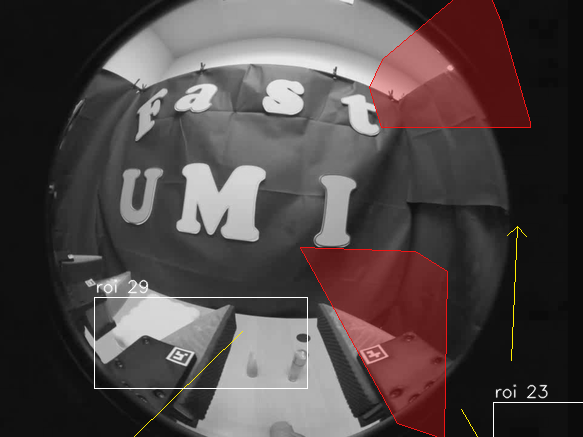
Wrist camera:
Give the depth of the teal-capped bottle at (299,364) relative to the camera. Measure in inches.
About 14.8 in
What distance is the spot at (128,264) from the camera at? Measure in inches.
About 28.8 in
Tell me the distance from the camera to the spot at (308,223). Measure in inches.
About 30.6 in
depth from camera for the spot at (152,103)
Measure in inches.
About 27.8 in
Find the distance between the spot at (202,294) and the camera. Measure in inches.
About 30.0 in
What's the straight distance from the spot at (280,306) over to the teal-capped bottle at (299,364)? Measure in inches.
About 16.7 in
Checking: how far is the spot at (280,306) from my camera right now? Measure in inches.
About 31.2 in
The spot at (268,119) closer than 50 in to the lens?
Yes
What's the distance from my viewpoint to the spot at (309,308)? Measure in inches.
About 31.7 in
